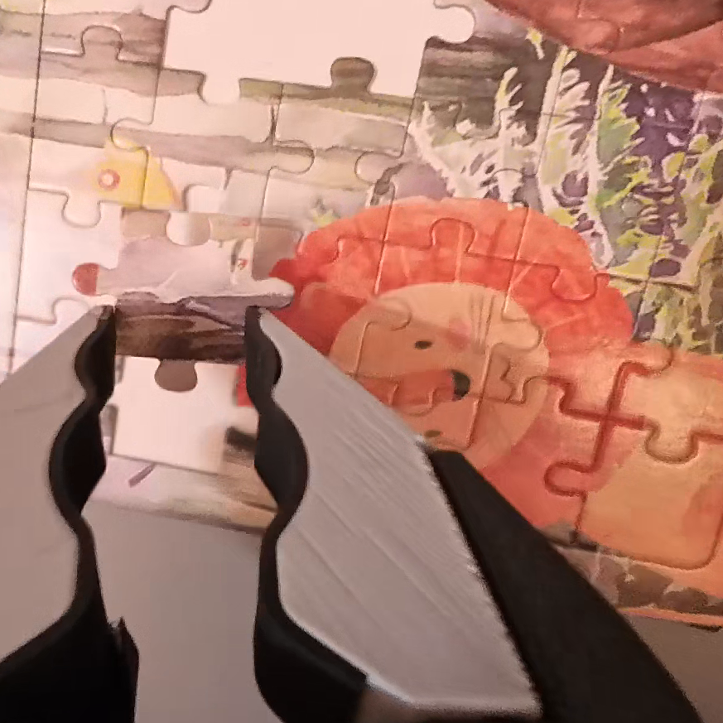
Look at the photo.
### Find the distance between the spot at pixel 248,598 and the camera.
A. 41.8 centimeters
B. 62.8 centimeters
C. 27.9 centimeters
D. 18.6 centimeters
D. 18.6 centimeters

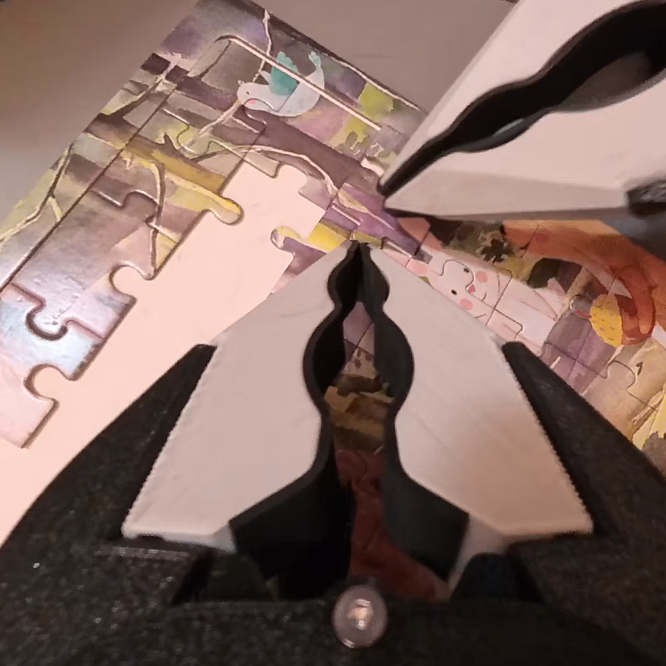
### Find the distance between the spot at pixel 261,147 and the camera.
A. 9.2 centimeters
B. 15.8 centimeters
B. 15.8 centimeters

